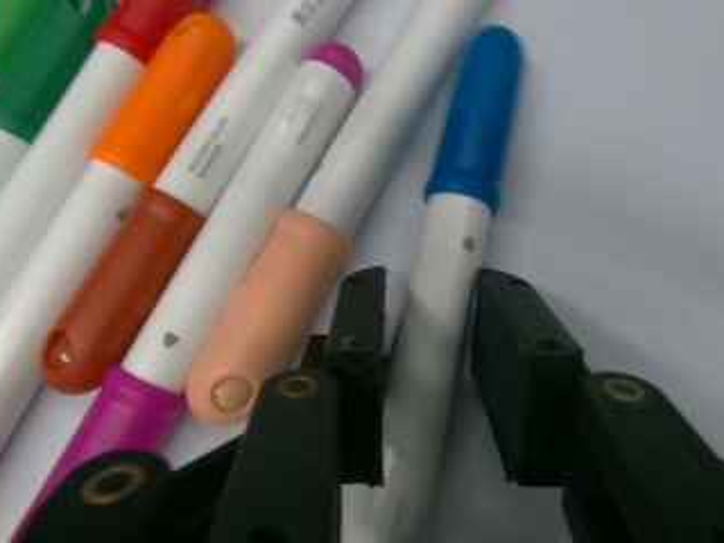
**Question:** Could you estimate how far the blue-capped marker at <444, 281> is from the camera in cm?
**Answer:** 9.0 cm

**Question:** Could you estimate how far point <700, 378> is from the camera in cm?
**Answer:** 10.6 cm

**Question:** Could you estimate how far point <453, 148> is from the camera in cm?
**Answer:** 11.5 cm

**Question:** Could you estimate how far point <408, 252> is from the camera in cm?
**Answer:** 12.0 cm

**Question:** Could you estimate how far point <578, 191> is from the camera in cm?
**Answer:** 11.9 cm

